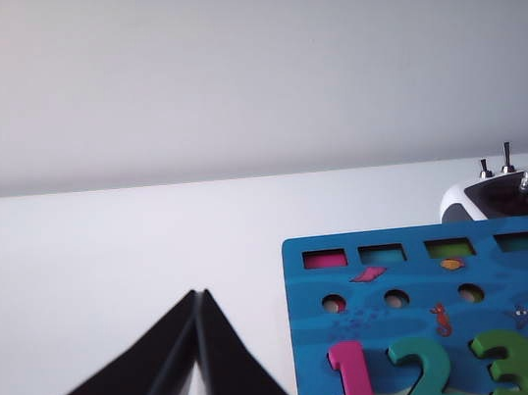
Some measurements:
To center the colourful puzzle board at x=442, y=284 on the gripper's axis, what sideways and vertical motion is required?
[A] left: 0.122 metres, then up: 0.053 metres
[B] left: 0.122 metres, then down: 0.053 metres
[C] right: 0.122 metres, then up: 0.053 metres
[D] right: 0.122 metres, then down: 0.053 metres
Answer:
[D] right: 0.122 metres, then down: 0.053 metres
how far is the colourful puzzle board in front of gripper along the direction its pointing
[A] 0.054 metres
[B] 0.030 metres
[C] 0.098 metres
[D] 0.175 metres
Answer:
[C] 0.098 metres
